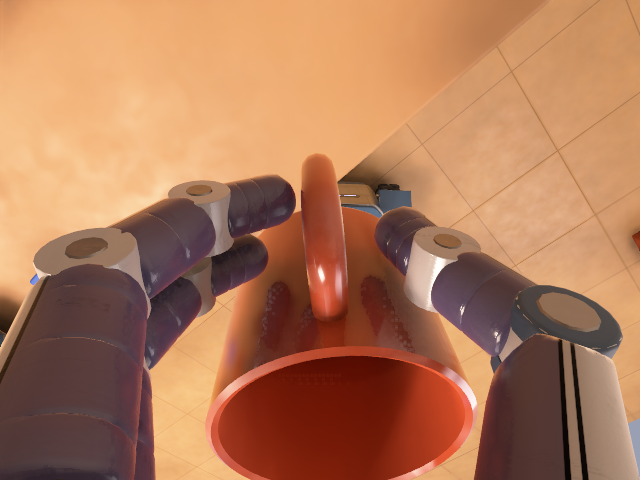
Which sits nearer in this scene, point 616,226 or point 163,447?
point 616,226

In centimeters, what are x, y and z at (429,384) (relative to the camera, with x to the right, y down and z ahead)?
(4.5, 5.9, 15.5)

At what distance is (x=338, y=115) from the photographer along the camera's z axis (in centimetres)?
33.0

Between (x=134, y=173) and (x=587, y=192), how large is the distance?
156.7 cm

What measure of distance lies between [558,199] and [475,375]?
95.7cm

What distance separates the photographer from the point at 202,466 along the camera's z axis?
86.02 inches

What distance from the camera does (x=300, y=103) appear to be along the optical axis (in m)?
0.324

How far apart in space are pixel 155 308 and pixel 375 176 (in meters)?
1.285

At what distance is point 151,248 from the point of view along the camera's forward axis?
80mm

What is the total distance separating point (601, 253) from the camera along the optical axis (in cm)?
153.4

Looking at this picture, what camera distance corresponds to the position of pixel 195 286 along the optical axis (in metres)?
0.108

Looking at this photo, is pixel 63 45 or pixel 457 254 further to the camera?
pixel 63 45

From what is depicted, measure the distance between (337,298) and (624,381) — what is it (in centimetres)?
251.1

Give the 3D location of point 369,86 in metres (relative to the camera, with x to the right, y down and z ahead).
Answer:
(0.042, -0.130, 0.319)

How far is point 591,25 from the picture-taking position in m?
1.121

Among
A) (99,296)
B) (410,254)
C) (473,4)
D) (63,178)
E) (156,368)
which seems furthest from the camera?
(156,368)

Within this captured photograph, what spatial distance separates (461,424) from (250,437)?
3.12 inches

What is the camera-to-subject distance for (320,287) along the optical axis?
0.329ft

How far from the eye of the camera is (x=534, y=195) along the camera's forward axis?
4.571ft

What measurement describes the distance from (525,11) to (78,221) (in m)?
0.438

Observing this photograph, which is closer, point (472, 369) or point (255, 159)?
point (255, 159)

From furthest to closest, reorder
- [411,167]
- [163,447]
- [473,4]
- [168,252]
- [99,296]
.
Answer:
[163,447]
[411,167]
[473,4]
[168,252]
[99,296]

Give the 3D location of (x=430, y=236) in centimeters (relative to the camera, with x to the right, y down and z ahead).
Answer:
(3.2, -0.1, 10.8)
